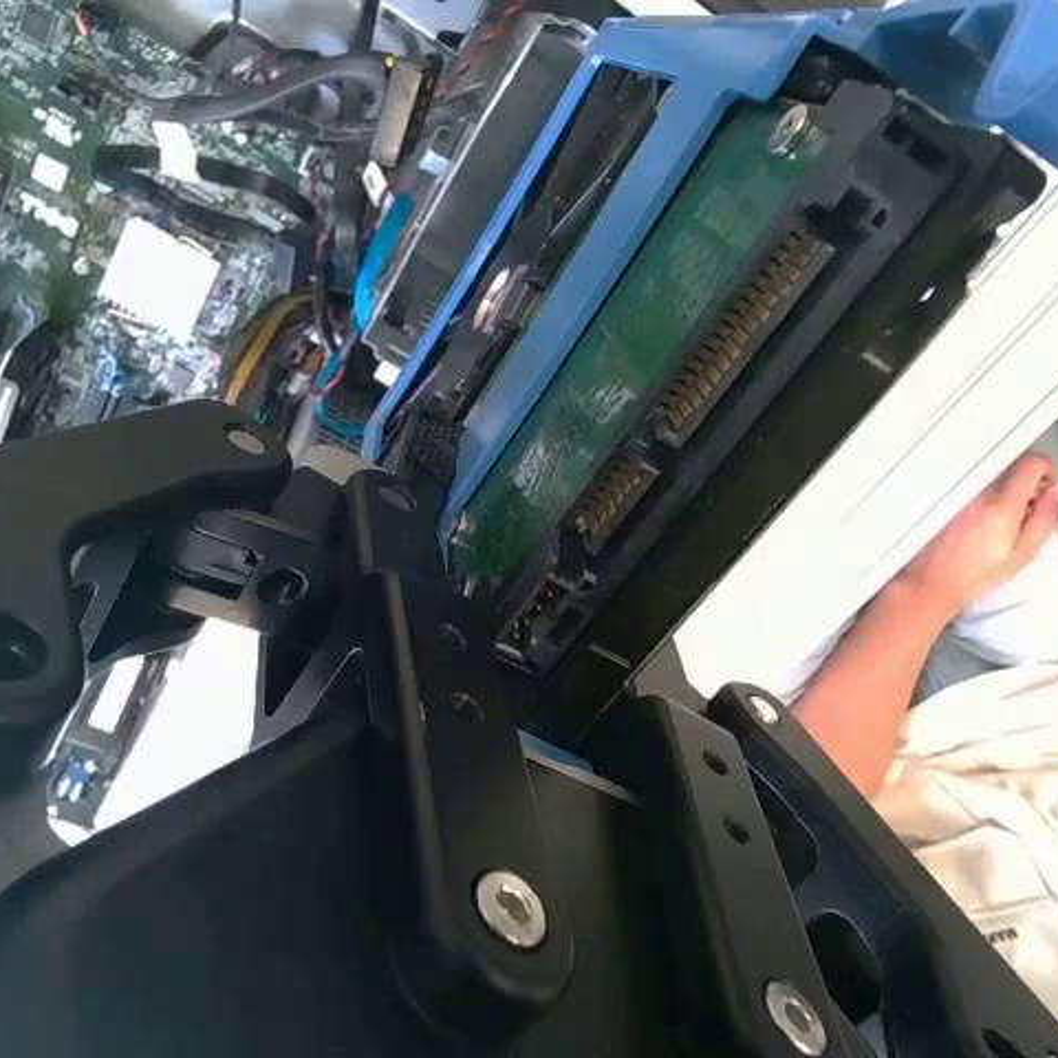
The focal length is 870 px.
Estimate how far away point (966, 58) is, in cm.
8.1
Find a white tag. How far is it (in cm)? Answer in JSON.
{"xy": [175, 142], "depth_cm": 28.9}
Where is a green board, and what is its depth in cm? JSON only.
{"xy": [724, 210], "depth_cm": 9.5}
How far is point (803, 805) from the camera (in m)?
0.105
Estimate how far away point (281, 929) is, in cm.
6.2
